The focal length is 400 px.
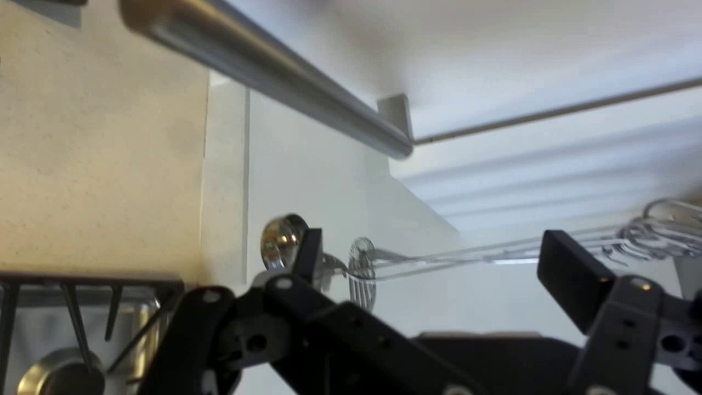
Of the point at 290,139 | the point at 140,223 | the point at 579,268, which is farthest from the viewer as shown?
the point at 290,139

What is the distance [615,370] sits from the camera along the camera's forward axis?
0.246 feet

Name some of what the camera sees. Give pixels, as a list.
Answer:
- metal bar handle [284, 82]
- pale panel [520, 49]

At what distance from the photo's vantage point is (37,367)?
483mm

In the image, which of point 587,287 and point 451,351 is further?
point 587,287

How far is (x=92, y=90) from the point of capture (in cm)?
61.4

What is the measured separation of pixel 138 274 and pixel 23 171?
0.212 meters

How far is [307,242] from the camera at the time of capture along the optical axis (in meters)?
0.142

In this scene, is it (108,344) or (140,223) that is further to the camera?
(140,223)

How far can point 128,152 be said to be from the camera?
0.656 meters

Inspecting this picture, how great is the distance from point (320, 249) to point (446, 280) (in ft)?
1.601

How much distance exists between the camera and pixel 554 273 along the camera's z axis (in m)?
0.149

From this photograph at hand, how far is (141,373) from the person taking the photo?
58.2cm

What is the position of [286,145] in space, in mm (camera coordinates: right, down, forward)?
(-127, -102, 763)

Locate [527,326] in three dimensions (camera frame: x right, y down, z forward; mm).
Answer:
(236, 173, 545)

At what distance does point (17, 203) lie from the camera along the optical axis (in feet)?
1.636

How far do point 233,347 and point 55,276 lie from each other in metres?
0.528

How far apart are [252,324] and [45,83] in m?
0.623
